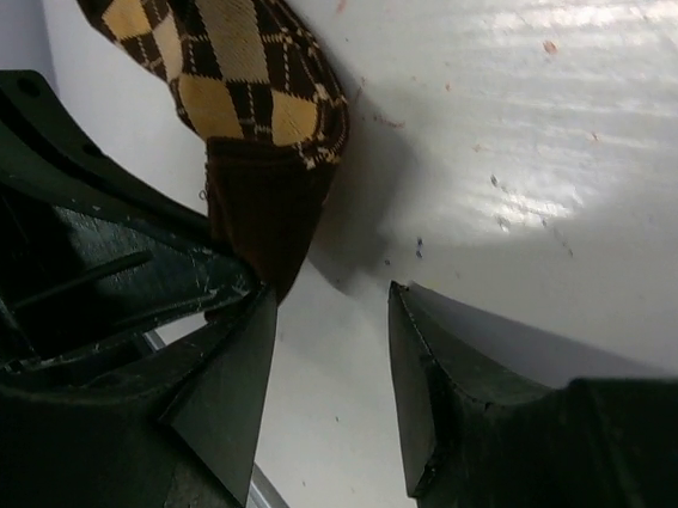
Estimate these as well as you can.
How far does the surface at (301, 361) lie from the point of view of this shot in mm? Roughly is fine. Tell me briefly.
The depth is 215 mm.
Which is closest to the camera between the surface at (377, 405) and the surface at (310, 331)? Tell me briefly.
The surface at (377, 405) is closer.
Tell me how far into the scene the surface at (617, 212) sits, measured from the camera. I need it in mm. Roughly is fine. Tell me briefly.
Close to 92 mm.
What's the 3D distance the surface at (181, 442) to the surface at (173, 165) in mm? Roughly is fine. Tell me briefly.
Roughly 258 mm.
Could you estimate how far the surface at (181, 442) is from the camera in mm? Roughly is fine. Tell me briefly.
The depth is 70 mm.
If I drew a straight line from the surface at (98, 244) to the surface at (377, 405), how long would it be in mm? Roughly is fine. Tell me briefly.
Somewhere around 112 mm.
Which of the surface at (173, 165) and the surface at (98, 244) is at the greater distance from the camera? Tell me briefly.
The surface at (173, 165) is further.
Between the surface at (617, 212) and the surface at (310, 331), what's the distance in mm? Roughly is fine. Tell me briefly.
Around 136 mm.
